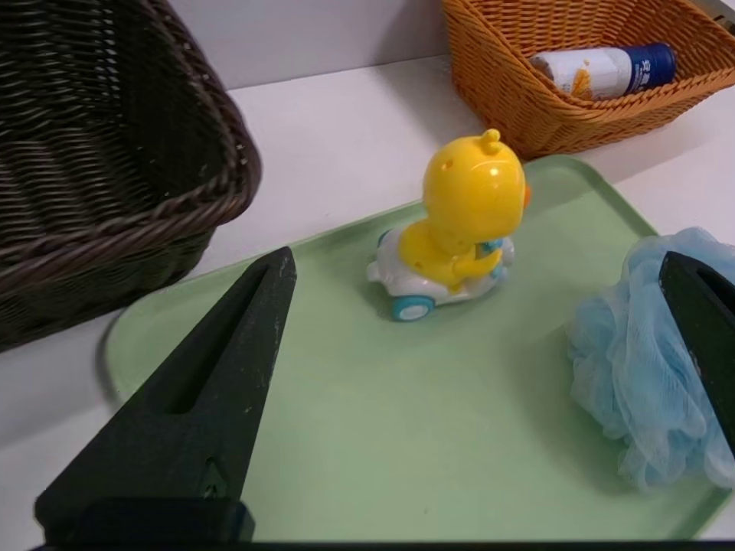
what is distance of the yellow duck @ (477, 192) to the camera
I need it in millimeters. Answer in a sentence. The distance between the lens and the yellow duck @ (477, 192) is 233 mm.
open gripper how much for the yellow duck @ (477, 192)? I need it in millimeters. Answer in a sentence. The yellow duck @ (477, 192) is approximately 51 mm in width.
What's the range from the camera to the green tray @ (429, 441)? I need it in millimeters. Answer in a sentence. The green tray @ (429, 441) lies at roughly 272 mm from the camera.
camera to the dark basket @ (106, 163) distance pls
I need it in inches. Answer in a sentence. In this image, the depth of the dark basket @ (106, 163) is roughly 12.2 in.
